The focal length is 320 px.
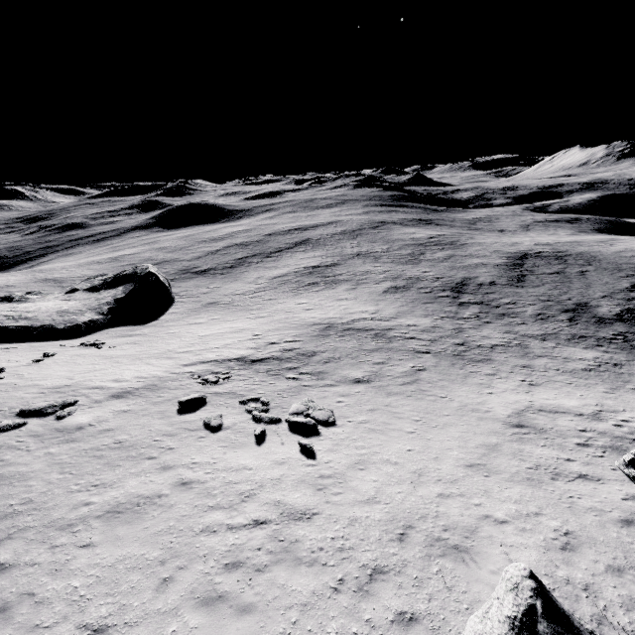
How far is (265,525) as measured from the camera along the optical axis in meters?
8.66

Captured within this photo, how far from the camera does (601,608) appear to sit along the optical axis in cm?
708

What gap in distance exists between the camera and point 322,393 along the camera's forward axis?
1733 centimetres

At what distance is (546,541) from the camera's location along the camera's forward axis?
874 centimetres

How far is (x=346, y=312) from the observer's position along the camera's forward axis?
31.9 metres

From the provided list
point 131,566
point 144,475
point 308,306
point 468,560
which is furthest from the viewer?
point 308,306

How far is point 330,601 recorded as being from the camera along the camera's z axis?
270 inches

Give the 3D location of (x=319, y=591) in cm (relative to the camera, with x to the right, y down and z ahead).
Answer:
(5, 608, 704)

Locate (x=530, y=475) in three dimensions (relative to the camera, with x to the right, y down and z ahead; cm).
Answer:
(769, 572, 1147)

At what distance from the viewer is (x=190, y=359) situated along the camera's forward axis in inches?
860

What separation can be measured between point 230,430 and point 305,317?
1860 centimetres

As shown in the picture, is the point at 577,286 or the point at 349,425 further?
the point at 577,286

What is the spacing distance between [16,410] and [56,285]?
53.9 metres

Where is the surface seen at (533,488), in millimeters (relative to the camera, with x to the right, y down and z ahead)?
(7354, 5833, 10820)

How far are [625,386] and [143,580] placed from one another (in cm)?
2678

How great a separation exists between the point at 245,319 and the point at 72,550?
2493 cm

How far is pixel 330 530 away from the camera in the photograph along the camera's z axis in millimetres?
8594

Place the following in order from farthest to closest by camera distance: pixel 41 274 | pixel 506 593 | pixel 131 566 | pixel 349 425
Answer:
pixel 41 274, pixel 349 425, pixel 131 566, pixel 506 593

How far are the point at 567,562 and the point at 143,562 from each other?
34.8 ft

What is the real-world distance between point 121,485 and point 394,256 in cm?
5059

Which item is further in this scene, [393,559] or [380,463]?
[380,463]

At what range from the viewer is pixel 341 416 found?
49.3 feet

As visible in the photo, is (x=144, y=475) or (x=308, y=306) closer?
(x=144, y=475)
